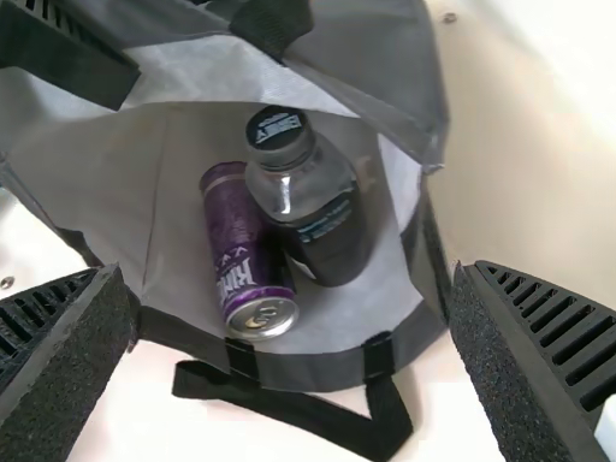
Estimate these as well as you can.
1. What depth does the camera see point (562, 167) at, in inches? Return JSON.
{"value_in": 15.9}
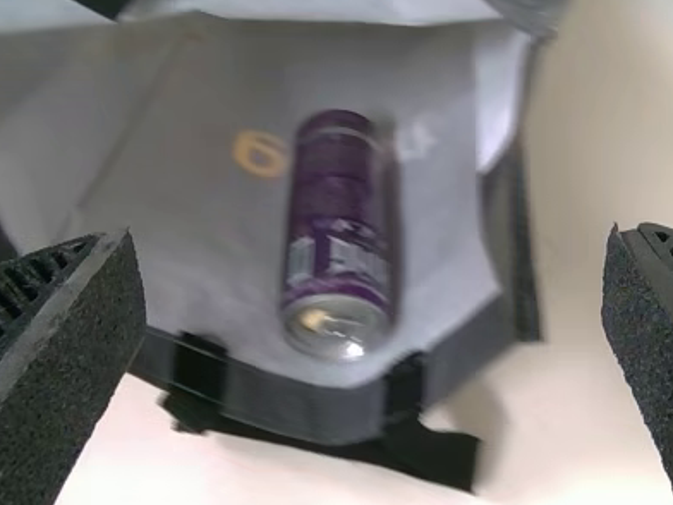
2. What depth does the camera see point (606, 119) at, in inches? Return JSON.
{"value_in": 17.8}
